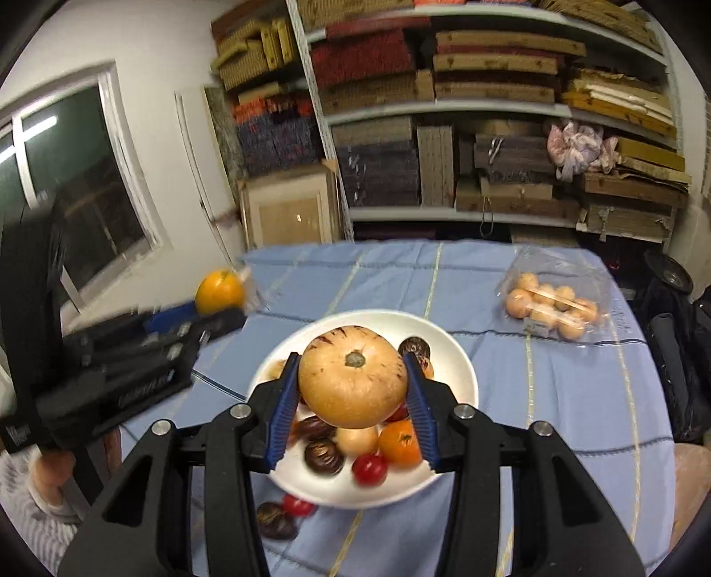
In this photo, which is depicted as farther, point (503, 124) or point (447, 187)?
point (447, 187)

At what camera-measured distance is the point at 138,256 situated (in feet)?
3.608

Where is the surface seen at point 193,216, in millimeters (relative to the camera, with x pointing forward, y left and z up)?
(1284, 874, 419)

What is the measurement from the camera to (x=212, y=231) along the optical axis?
141.2 cm

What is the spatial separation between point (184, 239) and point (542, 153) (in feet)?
5.902

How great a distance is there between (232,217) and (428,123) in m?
1.231

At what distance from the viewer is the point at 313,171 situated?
1.258m

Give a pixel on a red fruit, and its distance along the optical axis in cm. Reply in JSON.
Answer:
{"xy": [296, 505], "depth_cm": 19.3}

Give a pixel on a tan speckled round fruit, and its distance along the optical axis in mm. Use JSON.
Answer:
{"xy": [351, 381], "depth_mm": 96}

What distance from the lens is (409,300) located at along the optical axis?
0.438 metres

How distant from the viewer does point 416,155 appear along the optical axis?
1.123 m

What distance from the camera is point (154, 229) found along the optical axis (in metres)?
1.141

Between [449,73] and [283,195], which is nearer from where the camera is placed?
[449,73]

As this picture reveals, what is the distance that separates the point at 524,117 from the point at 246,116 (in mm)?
1496

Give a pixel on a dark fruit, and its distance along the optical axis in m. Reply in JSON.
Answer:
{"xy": [276, 519], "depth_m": 0.184}

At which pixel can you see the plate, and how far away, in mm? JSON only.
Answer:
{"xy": [457, 368], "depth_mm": 285}

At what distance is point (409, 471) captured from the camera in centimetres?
21.6

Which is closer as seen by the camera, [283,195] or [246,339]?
[246,339]

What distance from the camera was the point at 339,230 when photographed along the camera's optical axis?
1369 mm

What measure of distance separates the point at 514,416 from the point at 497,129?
1.159 meters

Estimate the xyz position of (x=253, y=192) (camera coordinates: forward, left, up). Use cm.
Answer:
(142.9, 56.1, 57.3)
